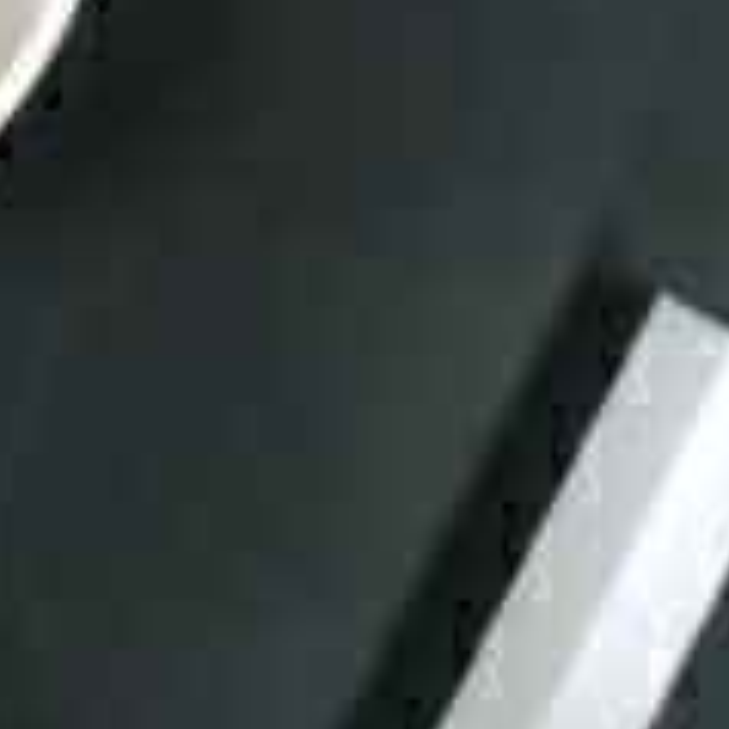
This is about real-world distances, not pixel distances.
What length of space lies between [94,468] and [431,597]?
78 mm

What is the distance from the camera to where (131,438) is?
20.2cm

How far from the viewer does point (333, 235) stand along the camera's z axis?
0.21m

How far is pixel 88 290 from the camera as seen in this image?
19.6 centimetres

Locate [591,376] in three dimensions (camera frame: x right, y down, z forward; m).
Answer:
(0.053, 0.002, 0.228)

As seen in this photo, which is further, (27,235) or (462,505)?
(462,505)

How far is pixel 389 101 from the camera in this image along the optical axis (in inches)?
8.18

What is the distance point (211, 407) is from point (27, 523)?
0.130 feet

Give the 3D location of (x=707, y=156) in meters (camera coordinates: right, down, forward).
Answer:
(0.081, -0.027, 0.229)

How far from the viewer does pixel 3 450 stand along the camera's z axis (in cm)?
19.5

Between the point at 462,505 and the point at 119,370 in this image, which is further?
the point at 462,505

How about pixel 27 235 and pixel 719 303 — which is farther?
pixel 719 303

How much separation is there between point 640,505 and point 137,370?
0.11m

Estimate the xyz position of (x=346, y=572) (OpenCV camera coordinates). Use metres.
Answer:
(-0.004, 0.027, 0.218)

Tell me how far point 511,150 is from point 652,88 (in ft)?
0.12

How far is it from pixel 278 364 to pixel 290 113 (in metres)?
0.03

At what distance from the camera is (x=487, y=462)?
0.734 ft

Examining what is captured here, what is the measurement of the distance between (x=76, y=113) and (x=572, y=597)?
118mm

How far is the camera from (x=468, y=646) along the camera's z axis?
0.23 metres

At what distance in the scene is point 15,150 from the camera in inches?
7.48

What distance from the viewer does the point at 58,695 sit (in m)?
0.20
